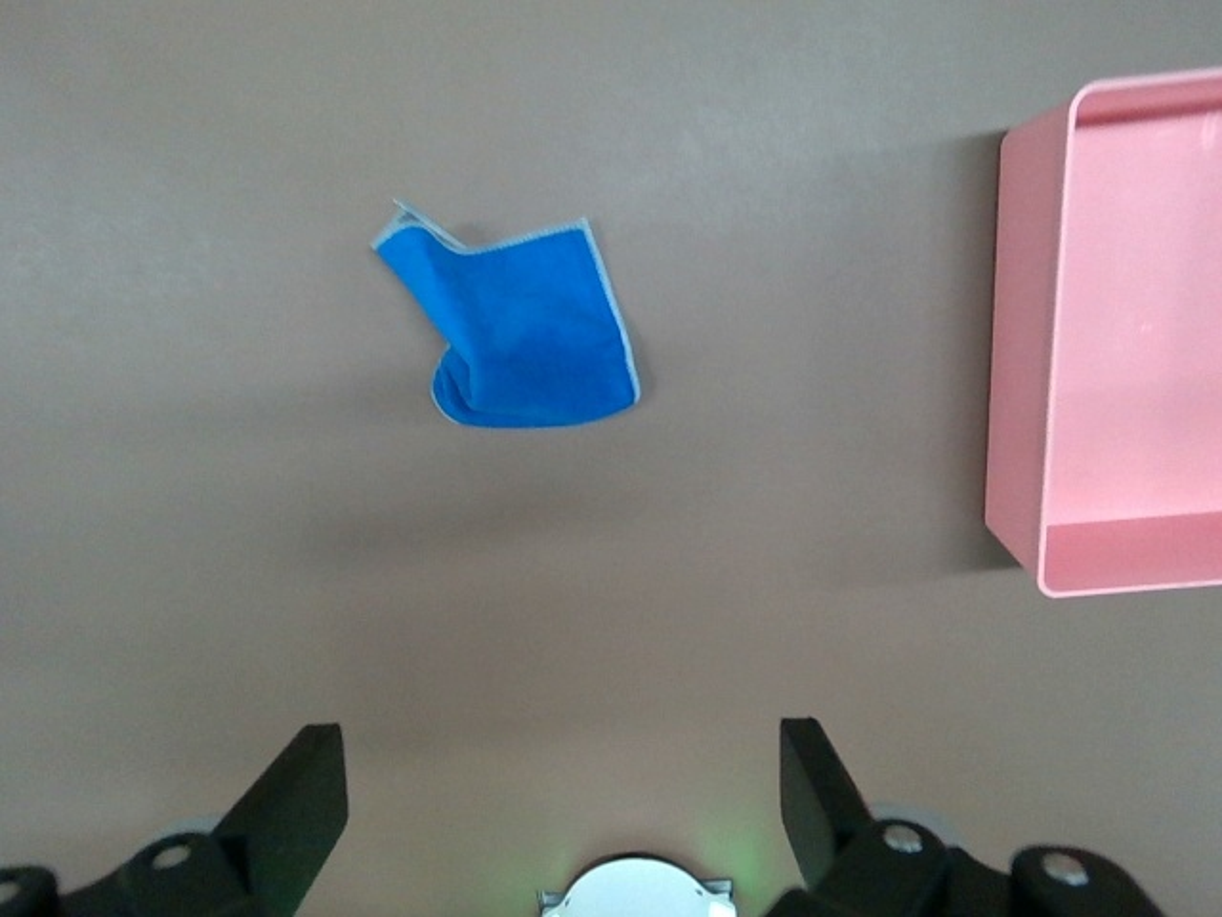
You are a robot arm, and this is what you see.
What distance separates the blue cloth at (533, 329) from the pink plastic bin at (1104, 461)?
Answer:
Approximately 45.5 centimeters.
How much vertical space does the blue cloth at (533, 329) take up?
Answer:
It's 7.2 centimeters tall.
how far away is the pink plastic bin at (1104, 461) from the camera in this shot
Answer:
It's about 57.4 centimeters away.
